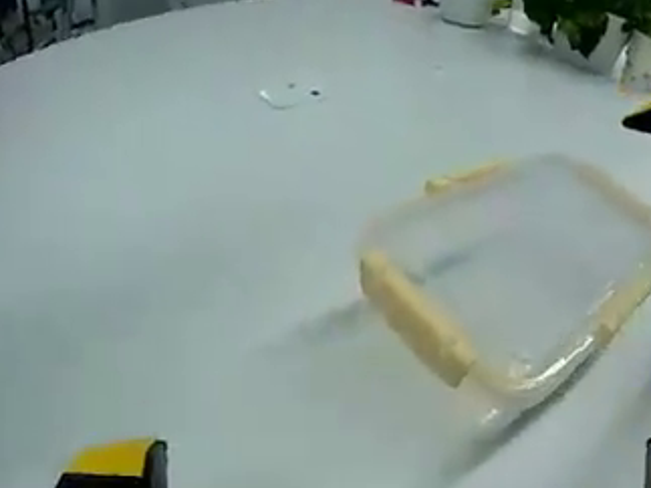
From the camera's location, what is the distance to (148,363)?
0.709ft

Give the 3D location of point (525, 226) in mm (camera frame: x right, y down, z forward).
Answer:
(152, -13, 302)

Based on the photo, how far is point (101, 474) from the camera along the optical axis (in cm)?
7.6

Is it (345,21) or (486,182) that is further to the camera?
(345,21)

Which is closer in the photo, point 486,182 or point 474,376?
point 474,376

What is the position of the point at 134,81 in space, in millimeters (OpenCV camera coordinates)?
(-269, -211, 508)

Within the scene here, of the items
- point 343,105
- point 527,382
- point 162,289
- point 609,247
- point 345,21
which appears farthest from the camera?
point 345,21

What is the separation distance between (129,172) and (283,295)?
20.1cm

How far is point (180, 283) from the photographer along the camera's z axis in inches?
10.19

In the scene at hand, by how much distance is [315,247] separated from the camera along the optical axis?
0.931 ft

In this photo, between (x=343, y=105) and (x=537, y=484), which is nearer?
(x=537, y=484)

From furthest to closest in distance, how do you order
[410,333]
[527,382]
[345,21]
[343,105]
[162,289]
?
[345,21] > [343,105] > [162,289] > [410,333] > [527,382]

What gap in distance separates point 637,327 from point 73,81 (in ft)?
2.418

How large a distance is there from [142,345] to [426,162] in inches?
10.69

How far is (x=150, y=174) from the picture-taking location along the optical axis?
346mm

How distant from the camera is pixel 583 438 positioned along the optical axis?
177 mm

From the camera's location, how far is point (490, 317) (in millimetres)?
239

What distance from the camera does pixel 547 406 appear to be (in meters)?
0.193

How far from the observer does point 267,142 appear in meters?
0.382

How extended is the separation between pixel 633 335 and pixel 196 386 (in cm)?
27.0

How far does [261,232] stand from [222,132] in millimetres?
155

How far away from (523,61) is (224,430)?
70.9 centimetres

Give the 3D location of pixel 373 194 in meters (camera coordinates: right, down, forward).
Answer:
(0.037, -0.038, 0.327)
